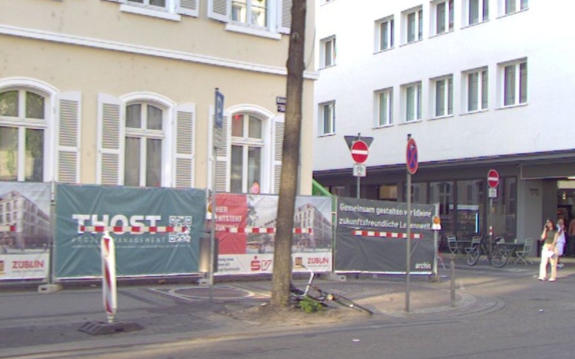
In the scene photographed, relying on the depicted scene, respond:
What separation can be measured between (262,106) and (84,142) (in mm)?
4587

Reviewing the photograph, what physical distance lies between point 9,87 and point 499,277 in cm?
1297

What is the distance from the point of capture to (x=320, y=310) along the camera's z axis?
446 inches

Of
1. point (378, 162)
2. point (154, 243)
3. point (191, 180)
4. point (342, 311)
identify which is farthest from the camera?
point (378, 162)

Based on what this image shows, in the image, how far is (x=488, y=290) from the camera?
15.2 m

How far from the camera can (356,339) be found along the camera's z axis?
8.67 meters

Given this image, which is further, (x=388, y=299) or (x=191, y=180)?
(x=191, y=180)

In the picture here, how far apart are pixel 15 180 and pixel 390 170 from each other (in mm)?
21376

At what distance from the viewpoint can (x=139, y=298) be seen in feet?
37.0

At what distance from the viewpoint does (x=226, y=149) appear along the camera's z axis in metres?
15.8

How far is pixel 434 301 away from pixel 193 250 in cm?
505

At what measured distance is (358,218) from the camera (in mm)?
17310

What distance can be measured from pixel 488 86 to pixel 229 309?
62.9 feet

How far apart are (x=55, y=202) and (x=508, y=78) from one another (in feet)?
64.8

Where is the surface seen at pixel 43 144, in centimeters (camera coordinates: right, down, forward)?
(-492, -70, 1330)

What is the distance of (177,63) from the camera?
49.5ft

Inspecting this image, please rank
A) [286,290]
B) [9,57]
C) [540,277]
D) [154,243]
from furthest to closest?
[540,277]
[154,243]
[9,57]
[286,290]

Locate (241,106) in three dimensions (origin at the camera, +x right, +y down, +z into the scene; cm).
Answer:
(-113, -166, 1619)

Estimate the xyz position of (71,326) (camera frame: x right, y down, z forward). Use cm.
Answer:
(-290, 190, 880)

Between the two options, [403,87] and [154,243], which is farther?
[403,87]

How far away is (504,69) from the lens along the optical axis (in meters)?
27.3

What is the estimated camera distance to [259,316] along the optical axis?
408 inches

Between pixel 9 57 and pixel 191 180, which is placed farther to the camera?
pixel 191 180
